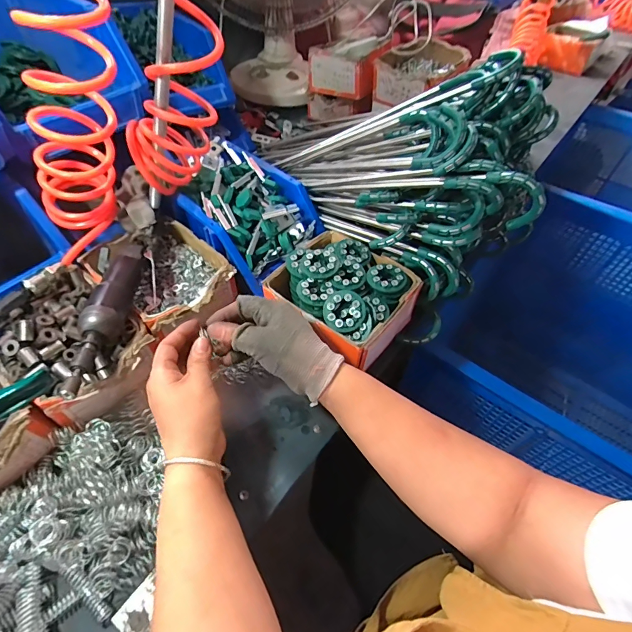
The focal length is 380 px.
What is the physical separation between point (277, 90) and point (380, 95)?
25.0 centimetres

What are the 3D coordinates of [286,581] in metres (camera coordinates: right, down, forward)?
(-0.063, 0.574, 0.826)

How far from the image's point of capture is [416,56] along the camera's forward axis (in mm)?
793

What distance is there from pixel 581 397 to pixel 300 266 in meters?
1.045

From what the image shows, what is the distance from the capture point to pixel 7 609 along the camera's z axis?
31.2 centimetres

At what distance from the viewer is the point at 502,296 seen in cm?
105.6

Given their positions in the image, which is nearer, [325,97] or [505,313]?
[325,97]

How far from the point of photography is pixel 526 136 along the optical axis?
1.628 ft

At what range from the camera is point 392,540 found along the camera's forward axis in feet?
1.562

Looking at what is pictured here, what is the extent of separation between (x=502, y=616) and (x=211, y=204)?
51.1 centimetres

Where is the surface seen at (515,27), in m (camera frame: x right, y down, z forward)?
(0.552, -0.797, 1.052)

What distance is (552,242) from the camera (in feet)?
2.869

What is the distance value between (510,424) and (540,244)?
19.46 inches

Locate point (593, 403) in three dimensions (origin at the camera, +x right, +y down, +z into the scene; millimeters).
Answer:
(785, 249, 1079)

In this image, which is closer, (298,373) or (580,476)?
(298,373)

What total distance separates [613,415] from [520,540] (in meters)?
1.020

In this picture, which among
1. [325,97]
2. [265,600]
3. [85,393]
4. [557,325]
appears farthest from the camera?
[557,325]

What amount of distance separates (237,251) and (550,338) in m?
0.978

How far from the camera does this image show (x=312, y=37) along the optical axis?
3.321ft

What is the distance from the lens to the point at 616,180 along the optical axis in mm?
1184

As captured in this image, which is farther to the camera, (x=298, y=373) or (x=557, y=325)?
(x=557, y=325)

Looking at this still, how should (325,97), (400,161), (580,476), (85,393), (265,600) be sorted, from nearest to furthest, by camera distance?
(265,600) < (85,393) < (400,161) < (580,476) < (325,97)

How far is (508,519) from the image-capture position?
0.312 meters
